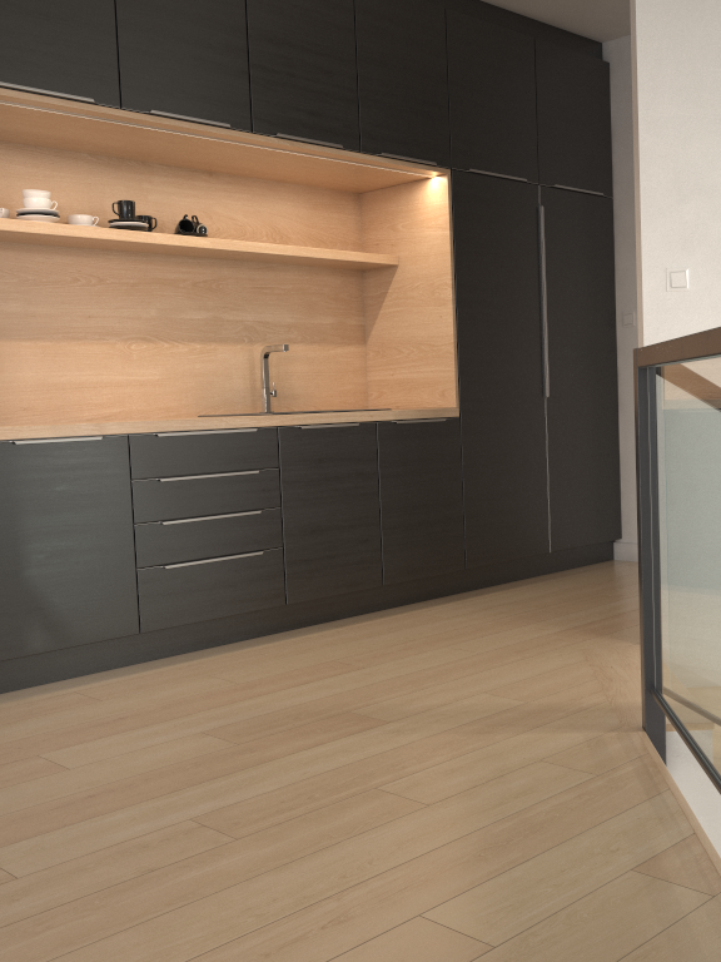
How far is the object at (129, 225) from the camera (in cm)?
423.9
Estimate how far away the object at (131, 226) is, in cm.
423.9
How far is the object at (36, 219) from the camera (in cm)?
396.1
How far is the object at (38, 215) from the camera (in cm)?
396.3
